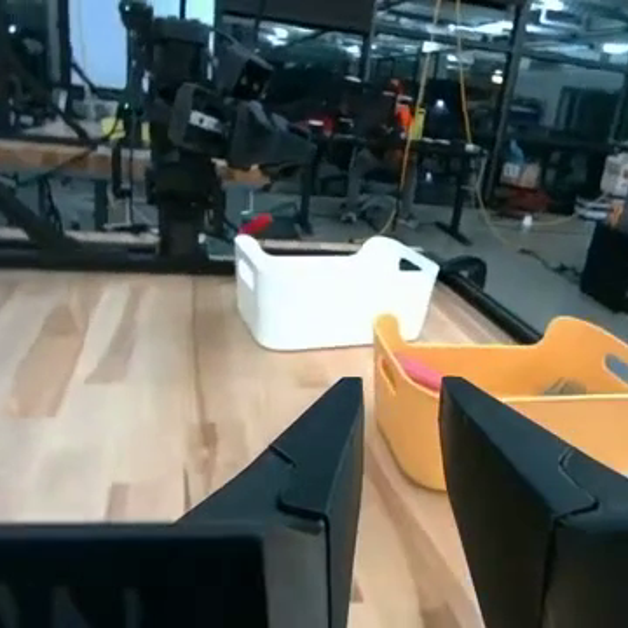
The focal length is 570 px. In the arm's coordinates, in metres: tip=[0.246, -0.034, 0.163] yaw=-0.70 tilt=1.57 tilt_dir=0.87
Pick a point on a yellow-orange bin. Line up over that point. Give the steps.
Yellow-orange bin: pixel (559, 377)
Spot straight below the gripper: below the image
Gap right in the image ≈ 0.186 m
Gap up in the image ≈ 0.350 m
Image right, in the arm's axes = (cos(yaw), sin(yaw)) = (cos(-0.70), sin(-0.70)) = (0.765, -0.644)
Image up, in the arm's axes = (-sin(yaw), cos(yaw)) = (0.644, 0.765)
Move = gap right * image right + gap up * image up = 0.186 * (0.765, -0.644) + 0.350 * (0.644, 0.765) = (0.368, 0.148) m
New position = tip + move = (0.246, -0.034) + (0.368, 0.148) = (0.614, 0.114) m
Length of the move = sqrt(0.368^2 + 0.148^2) = 0.397 m
Lined up before the move (within 0.02 m)? 0.397 >= 0.02, so no
